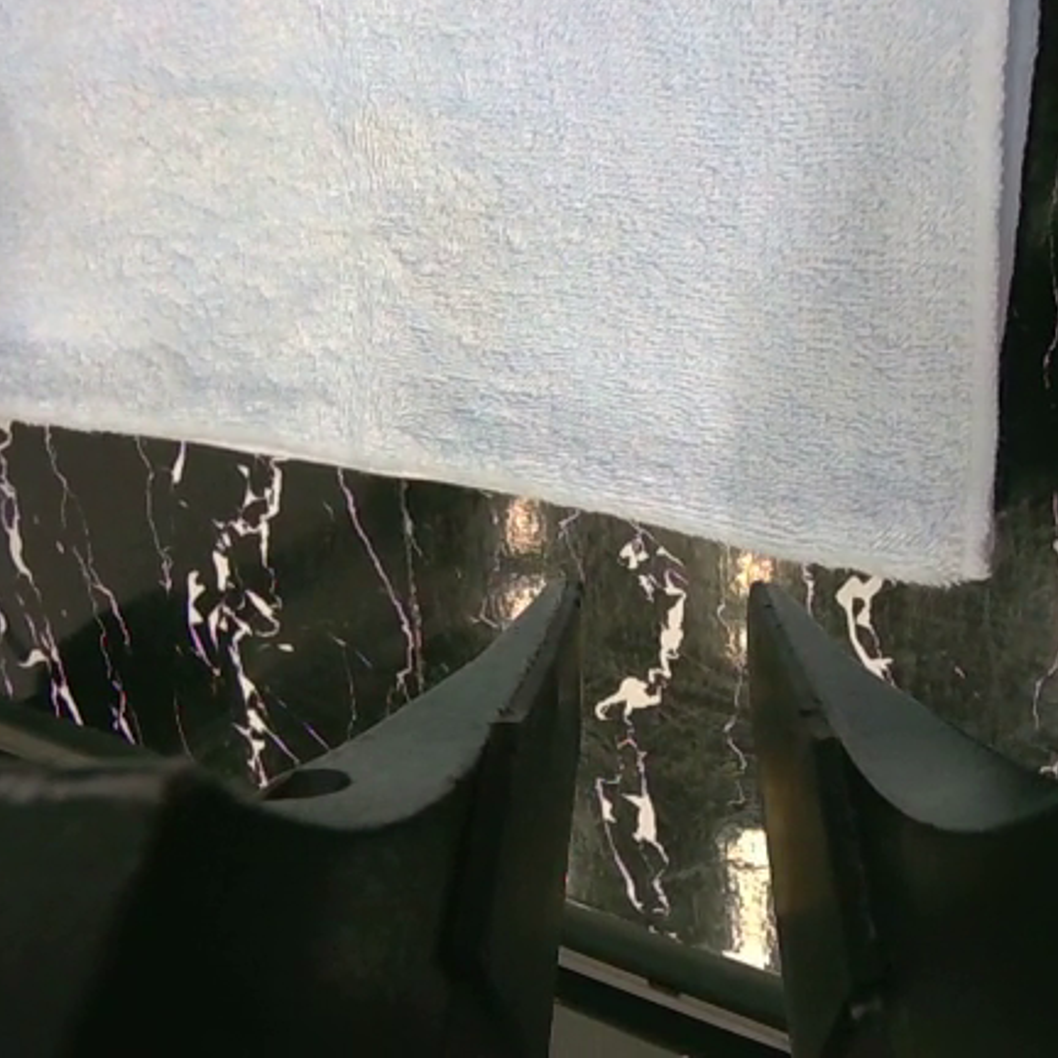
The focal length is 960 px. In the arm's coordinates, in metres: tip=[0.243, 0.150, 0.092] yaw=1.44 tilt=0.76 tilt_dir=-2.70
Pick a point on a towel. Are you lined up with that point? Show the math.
Towel: pixel (493, 177)
Going straight down, the gripper lands at: (807, 504)
Gap right in the image ≈ -0.079 m
Gap up in the image ≈ 0.069 m
Image right, in the arm's axes = (cos(yaw), sin(yaw)) = (cos(1.44), sin(1.44)) = (0.130, 0.991)
Image up, in the arm's axes = (-sin(yaw), cos(yaw)) = (-0.991, 0.130)
Move = gap right · image right + gap up · image up = -0.079 · (0.130, 0.991) + 0.069 · (-0.991, 0.130) = (-0.079, -0.069) m
Goal = tip + move = (0.243, 0.150) + (-0.079, -0.069) = (0.164, 0.081) m
Distance to move = √((-0.079)² + (-0.069)²) = 0.105 m
Lined up (within 0.02 m)? 0.105 ≥ 0.02, so no
